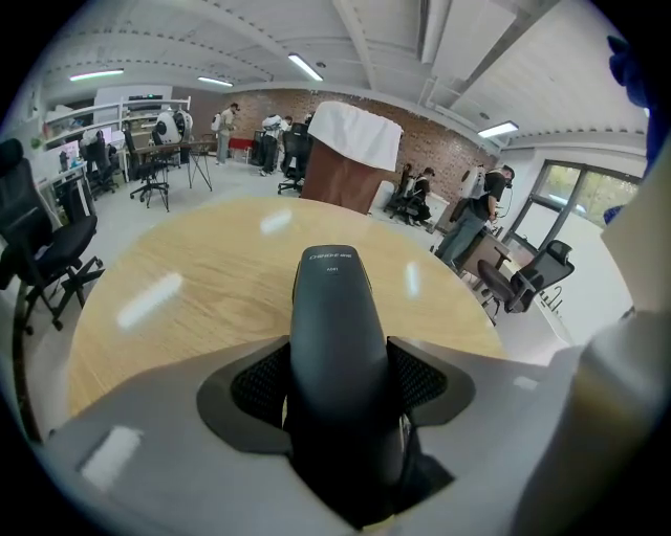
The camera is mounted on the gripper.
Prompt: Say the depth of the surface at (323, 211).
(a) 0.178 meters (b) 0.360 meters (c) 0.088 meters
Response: (b) 0.360 meters

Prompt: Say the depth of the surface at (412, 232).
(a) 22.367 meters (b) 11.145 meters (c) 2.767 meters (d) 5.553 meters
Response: (c) 2.767 meters

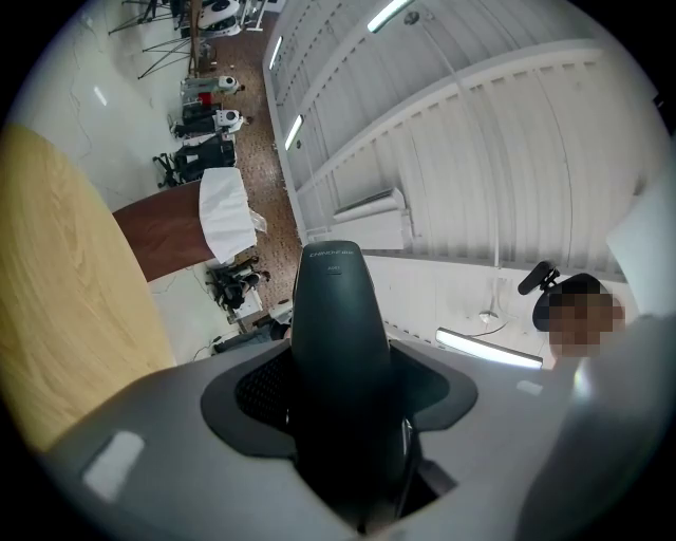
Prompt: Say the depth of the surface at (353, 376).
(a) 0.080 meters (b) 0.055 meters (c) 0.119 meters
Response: (a) 0.080 meters

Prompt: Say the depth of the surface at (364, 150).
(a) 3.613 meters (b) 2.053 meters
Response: (b) 2.053 meters

